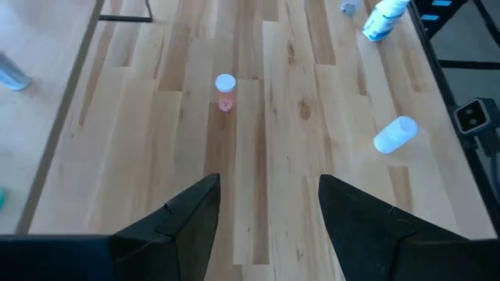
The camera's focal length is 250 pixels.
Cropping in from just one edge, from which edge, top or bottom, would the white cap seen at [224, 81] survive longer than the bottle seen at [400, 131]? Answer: bottom
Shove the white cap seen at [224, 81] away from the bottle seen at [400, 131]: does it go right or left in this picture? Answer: left
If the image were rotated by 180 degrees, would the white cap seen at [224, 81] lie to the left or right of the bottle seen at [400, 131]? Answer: right
